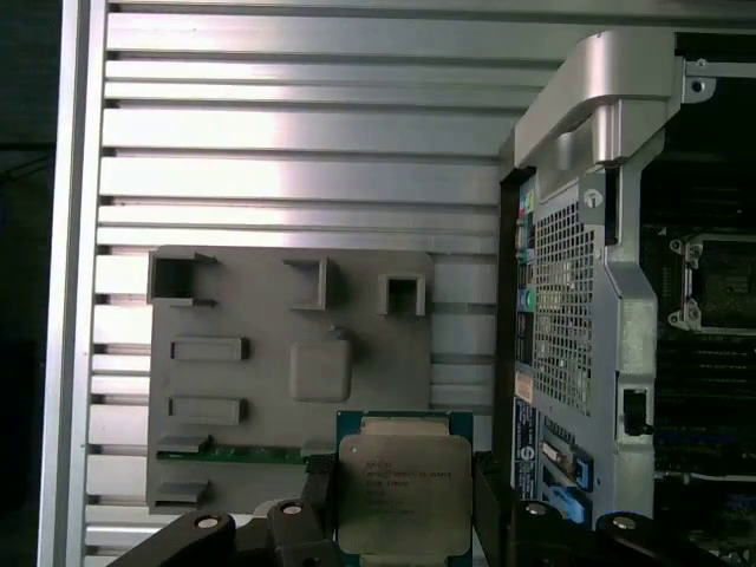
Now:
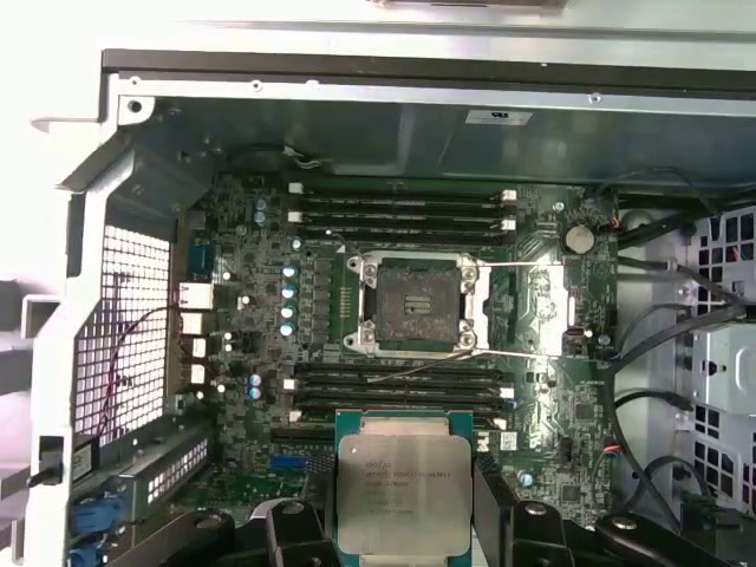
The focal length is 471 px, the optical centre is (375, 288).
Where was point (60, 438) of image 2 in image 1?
[643, 395]
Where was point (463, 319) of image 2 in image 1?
out of view
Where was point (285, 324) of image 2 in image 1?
hidden
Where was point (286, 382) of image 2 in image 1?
hidden
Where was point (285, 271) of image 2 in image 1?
hidden
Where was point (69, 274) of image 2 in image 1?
[608, 243]
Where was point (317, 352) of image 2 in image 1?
hidden
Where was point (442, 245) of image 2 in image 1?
out of view
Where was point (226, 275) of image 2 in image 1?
hidden
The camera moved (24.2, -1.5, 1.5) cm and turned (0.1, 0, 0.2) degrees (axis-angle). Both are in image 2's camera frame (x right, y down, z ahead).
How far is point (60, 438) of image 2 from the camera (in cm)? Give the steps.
Match in image 1: (643, 395)
Lens distortion: small
Corrected for the turn = (643, 395) rotated by (-0.1, 0, -0.2) degrees = (643, 395)
Disparity in x = 643 − 60 = 583 px
Pixels from centre = 643 − 375 = 268 px
Depth = (focal length × move right − pixels from centre × move ahead) / disparity = (471 × 24.2 − 268 × 1.5) / 583 = (11398.2 − 402) / 583 = 10996.2 / 583 = 18.9 cm
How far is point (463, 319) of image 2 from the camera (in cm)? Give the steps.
Match in image 1: out of view, so can't triangulate
Depth by eye ≈ 33.3 cm
